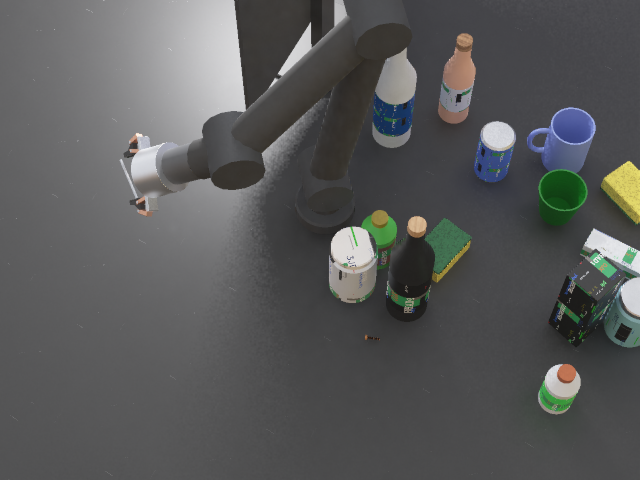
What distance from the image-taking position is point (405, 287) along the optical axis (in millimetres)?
2054

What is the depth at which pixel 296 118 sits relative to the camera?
186.3 cm

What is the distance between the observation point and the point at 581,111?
2.256 m

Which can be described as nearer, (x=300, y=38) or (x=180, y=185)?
(x=180, y=185)

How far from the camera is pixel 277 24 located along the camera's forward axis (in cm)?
219.4

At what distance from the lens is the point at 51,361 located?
7.040ft

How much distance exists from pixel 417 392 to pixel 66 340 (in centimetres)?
63.9

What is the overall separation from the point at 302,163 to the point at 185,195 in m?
0.267

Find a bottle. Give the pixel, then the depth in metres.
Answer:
(382,235), 2.134 metres

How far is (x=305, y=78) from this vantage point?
182.1 centimetres

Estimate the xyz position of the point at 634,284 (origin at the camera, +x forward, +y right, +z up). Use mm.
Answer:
(2067, 543, -77)

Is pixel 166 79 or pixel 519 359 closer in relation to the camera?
pixel 519 359

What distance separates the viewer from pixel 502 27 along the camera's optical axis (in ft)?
8.171

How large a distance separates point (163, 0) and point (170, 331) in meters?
0.763

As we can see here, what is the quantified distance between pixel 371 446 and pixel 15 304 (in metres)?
0.703

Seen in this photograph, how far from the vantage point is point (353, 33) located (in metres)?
1.782

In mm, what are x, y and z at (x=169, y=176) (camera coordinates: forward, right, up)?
(1966, -247, 104)

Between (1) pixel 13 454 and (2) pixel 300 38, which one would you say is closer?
(1) pixel 13 454
